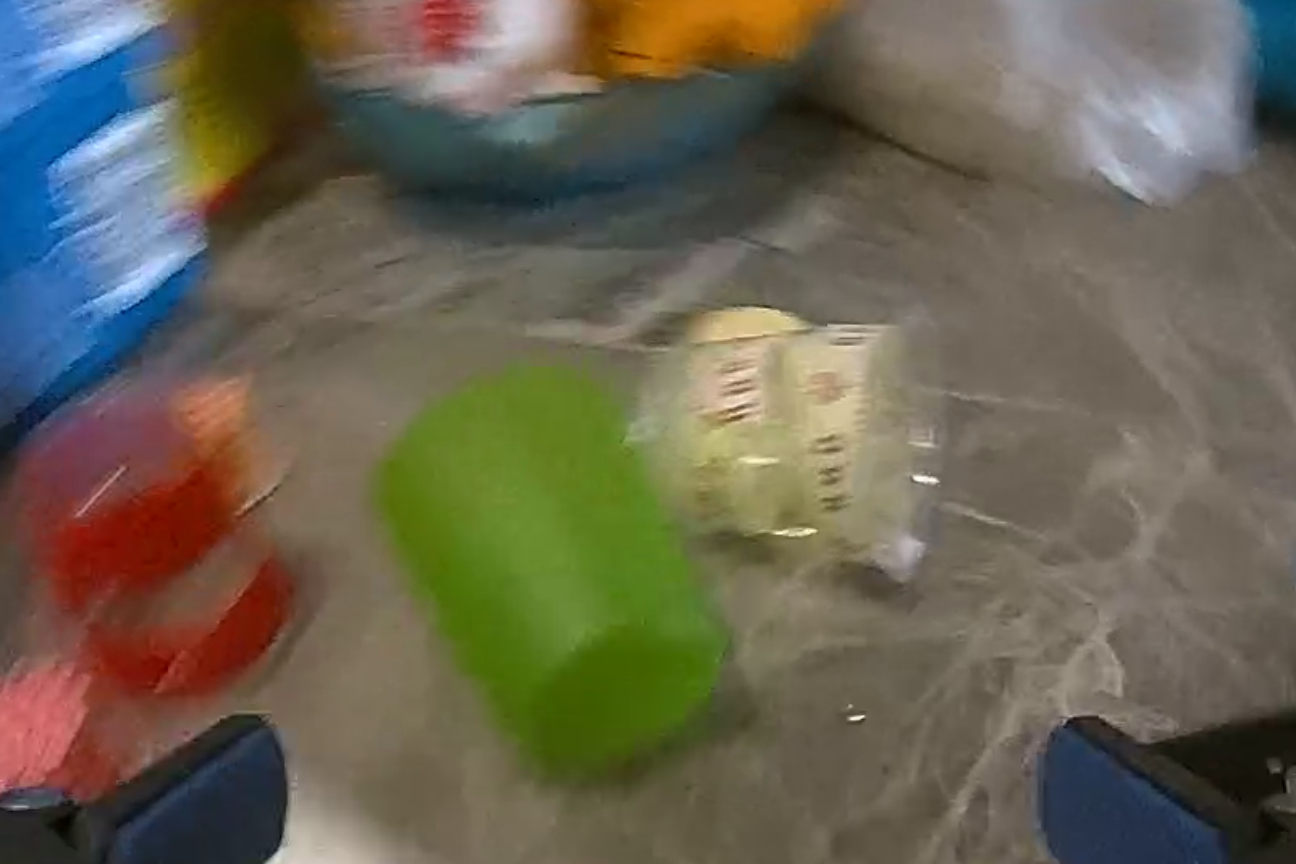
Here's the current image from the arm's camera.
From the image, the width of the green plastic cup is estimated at 0.063 metres.
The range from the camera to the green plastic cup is 0.293 metres.
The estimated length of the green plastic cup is 0.104 metres.
